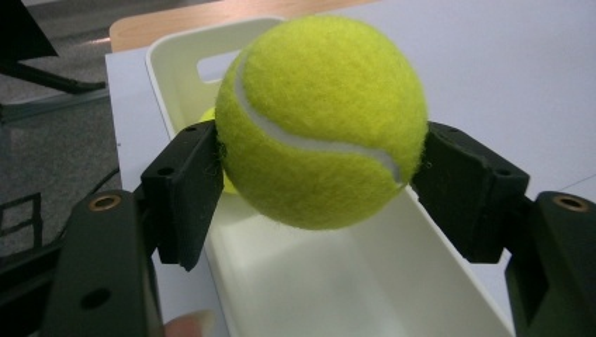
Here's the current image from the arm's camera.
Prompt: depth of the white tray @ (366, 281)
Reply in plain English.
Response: 8.0 in from the camera.

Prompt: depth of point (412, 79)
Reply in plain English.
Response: 2.9 in from the camera.

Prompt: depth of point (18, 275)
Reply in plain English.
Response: 2.4 in from the camera.

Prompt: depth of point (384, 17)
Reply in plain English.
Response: 14.9 in from the camera.

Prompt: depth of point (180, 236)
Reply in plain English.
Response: 3.0 in from the camera.

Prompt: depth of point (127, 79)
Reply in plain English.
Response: 12.1 in from the camera.

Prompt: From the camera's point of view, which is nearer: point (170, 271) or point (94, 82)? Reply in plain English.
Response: It's point (170, 271).

